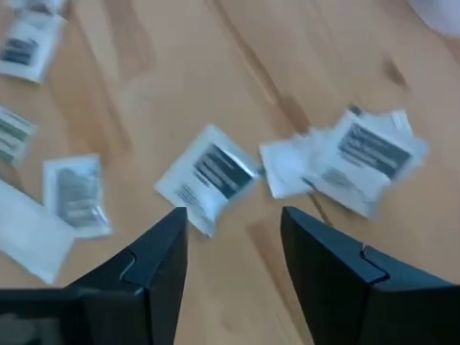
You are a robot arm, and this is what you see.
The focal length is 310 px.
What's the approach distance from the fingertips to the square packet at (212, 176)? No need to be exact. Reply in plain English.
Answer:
The square packet at (212, 176) lies ahead of the gripper tips, along the gripper axis, by 9 centimetres.
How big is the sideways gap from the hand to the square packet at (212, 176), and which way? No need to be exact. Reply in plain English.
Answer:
The lateral move that lines the hand up with the square packet at (212, 176) is 1 centimetre to the left.
